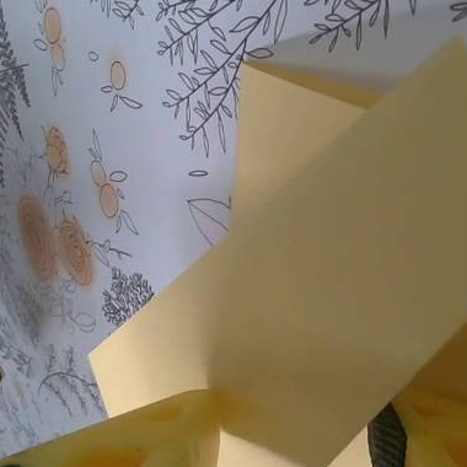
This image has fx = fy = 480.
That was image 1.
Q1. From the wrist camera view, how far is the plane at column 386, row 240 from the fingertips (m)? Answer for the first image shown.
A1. 0.041m

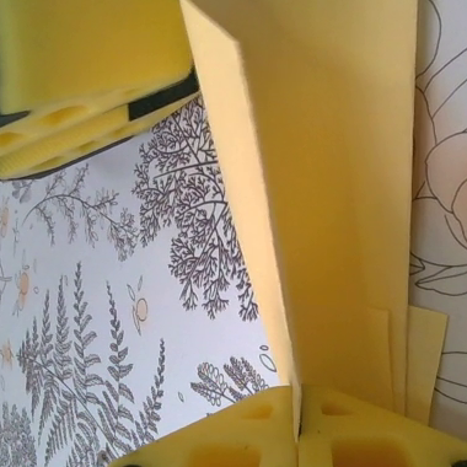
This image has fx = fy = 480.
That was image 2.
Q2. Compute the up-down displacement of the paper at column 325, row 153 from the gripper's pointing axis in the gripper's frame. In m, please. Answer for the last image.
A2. Up: 0.046m

